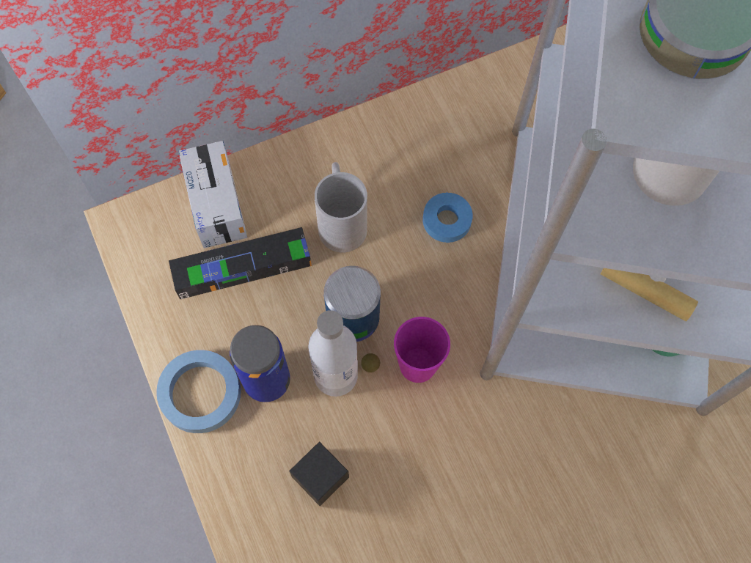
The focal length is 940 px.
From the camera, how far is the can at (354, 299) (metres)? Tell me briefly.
1.22 m from the camera.

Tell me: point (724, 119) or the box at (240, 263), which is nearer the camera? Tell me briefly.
Point (724, 119) is closer.

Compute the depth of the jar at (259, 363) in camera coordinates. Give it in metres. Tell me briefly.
Somewhere near 1.15 m.

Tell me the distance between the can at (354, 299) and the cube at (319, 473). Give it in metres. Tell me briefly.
Straight line: 0.23 m.

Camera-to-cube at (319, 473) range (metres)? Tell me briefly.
The depth is 1.20 m.

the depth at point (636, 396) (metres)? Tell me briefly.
That's 1.28 m.

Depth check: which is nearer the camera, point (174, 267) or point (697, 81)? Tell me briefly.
point (697, 81)

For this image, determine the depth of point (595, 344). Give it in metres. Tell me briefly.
Roughly 1.30 m.

